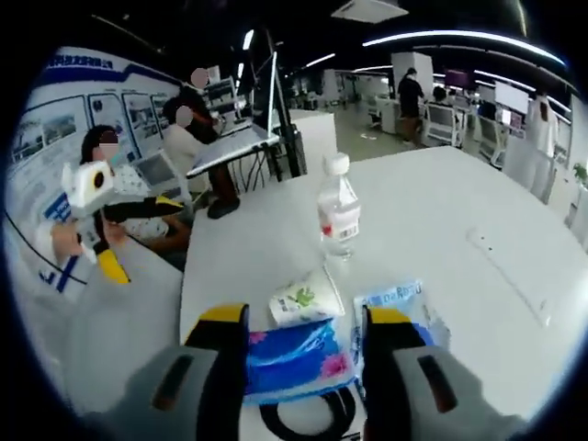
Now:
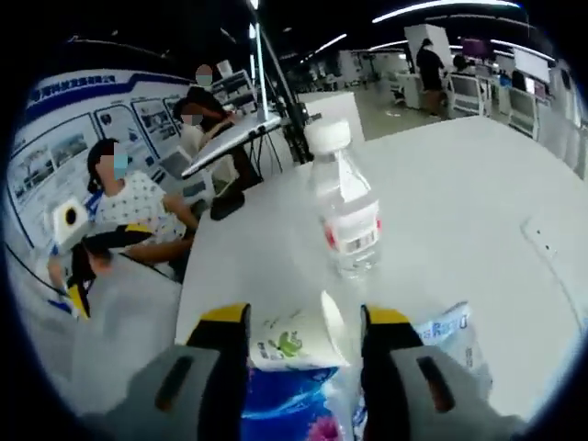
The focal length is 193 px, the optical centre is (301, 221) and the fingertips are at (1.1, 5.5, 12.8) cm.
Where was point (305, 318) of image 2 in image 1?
[314, 278]
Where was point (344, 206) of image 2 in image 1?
[341, 207]
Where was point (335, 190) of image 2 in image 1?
[336, 197]
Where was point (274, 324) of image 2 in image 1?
[290, 286]
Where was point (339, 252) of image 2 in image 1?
[332, 238]
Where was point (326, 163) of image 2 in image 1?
[328, 177]
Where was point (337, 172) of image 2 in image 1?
[338, 186]
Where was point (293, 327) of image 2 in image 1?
[306, 285]
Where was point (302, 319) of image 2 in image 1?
[312, 279]
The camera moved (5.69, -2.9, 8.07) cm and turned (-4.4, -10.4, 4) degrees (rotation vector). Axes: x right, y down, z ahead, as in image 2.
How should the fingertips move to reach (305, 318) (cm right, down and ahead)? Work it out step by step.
Match in image 1: (314, 278)
Lens distortion: too large to triangulate
Depth by eye ≈ 14.0 cm
Right of the camera ≈ 0.3 cm
Down from the camera ≈ 7.8 cm
Offset = (right, down, depth) − fingertips = (0.3, 7.8, 14.0) − (1.1, 5.5, 12.8) = (-0.8, 2.3, 1.2) cm
Would the fingertips close on that exact spot? no
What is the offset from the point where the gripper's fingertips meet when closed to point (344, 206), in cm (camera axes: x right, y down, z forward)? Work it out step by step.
Match in image 1: (341, 207)
Lens distortion: small
Corrected for the turn = (341, 207) rotated by (4.4, 10.4, -4) degrees = (378, 186)
Parallax in x = 378 − 344 = 34 px
Pixels from centre = 378 − 301 = 77 px
Depth = (focal length × move right − pixels from centre × move ahead) ÷ parallax = (193 × 5.69 − 77 × 8.07) ÷ 34 = (1098.17 − 621.39) ÷ 34 = 476.78 ÷ 34 = 14.0 cm
Right of the camera = (x − centre x) × depth ÷ focal length = (344 − 301) × 14.0 ÷ 193 = 3.1 cm
Down from the camera = (y − centre y) × depth ÷ focal length = (206 − 221) × 14.0 ÷ 193 = -1.1 cm
Offset = (right, down, depth) − fingertips = (3.1, -1.1, 14.0) − (1.1, 5.5, 12.8) = (2.0, -6.6, 1.2) cm
Would the fingertips close on that exact spot? no
